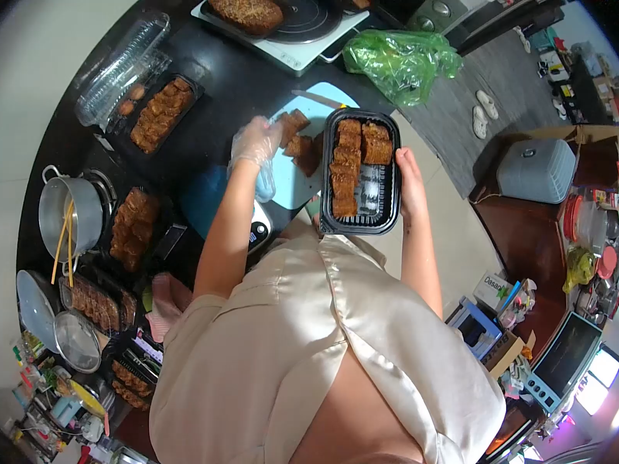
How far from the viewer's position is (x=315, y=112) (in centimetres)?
47.5

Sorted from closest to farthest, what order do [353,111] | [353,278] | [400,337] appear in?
[400,337], [353,278], [353,111]

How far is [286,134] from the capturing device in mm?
458

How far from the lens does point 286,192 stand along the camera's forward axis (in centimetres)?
50.7

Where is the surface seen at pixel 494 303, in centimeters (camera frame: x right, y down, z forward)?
(137.6, 51.1, 131.3)

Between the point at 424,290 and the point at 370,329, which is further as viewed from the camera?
the point at 424,290

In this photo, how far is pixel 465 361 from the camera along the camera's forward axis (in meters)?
0.172

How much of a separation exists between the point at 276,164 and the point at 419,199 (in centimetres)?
30.1

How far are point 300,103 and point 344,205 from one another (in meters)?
0.258

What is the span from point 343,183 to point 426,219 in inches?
6.31

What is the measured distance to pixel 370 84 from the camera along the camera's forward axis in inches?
18.97

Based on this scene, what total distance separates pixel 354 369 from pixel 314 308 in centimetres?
7.4

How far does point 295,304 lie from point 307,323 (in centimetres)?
2.2

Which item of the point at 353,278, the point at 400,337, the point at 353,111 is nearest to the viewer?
the point at 400,337

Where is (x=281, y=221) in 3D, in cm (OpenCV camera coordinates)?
(-6.2, -2.3, 52.2)

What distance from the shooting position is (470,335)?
65.43 inches

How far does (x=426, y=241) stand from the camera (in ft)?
1.265

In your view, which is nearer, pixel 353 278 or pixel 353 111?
pixel 353 278

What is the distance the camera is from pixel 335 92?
0.468 meters

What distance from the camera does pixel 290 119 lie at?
450 mm

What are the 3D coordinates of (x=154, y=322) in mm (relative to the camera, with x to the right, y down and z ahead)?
(-426, 249, 522)

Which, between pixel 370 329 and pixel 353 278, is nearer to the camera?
pixel 370 329

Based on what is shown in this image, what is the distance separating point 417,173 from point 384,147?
0.244ft
